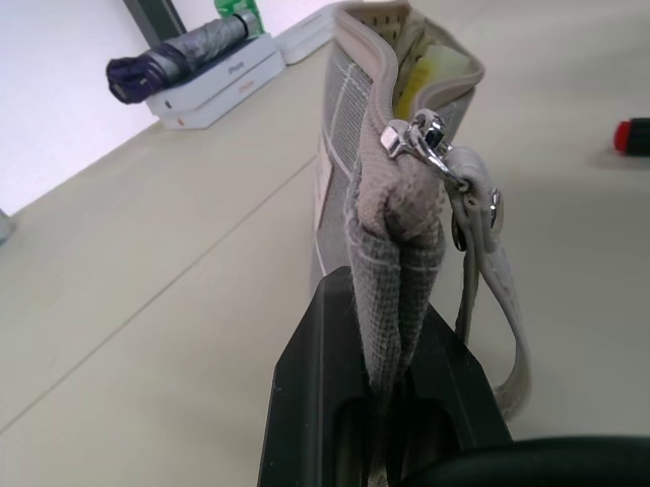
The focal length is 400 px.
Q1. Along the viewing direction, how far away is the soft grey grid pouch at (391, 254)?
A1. 58 mm, roughly.

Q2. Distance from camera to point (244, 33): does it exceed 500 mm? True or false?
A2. true

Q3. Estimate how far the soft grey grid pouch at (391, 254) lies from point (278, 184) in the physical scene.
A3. Estimated: 299 mm.

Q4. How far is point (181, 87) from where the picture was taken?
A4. The depth is 508 mm.

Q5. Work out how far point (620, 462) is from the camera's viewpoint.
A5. Depth: 48 mm.

